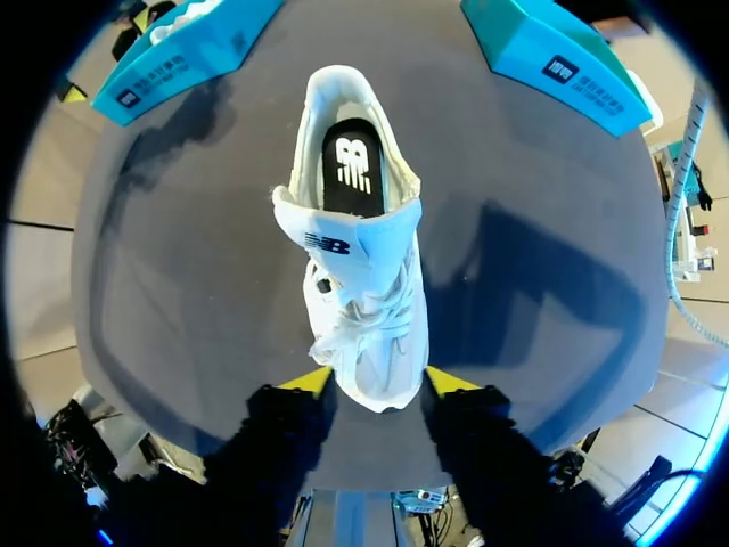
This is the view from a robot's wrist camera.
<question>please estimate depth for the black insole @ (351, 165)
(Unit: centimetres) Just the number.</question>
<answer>19.5</answer>
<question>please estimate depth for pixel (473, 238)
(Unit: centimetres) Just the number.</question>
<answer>24.5</answer>
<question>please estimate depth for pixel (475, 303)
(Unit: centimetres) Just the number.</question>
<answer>24.7</answer>
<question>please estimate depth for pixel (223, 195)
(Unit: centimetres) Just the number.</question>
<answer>22.8</answer>
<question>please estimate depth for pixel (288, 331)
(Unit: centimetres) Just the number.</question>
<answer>23.6</answer>
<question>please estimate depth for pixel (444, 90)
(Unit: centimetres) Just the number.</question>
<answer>23.9</answer>
